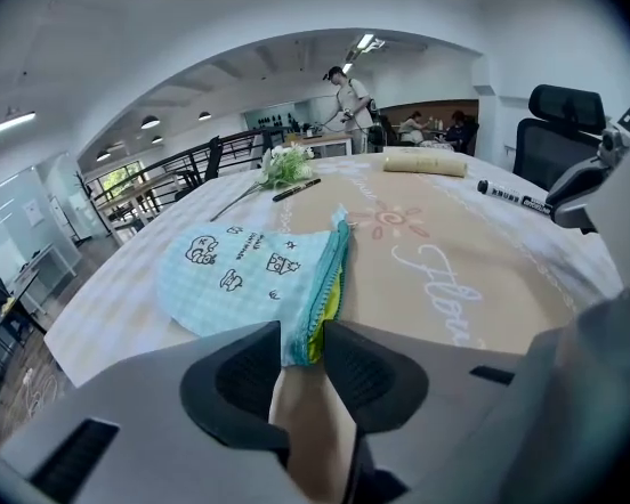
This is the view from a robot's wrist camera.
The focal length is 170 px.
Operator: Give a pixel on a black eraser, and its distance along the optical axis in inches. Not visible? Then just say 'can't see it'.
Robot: can't see it
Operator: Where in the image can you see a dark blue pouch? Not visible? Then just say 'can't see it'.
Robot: can't see it
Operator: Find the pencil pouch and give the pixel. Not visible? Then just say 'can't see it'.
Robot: <240, 275>
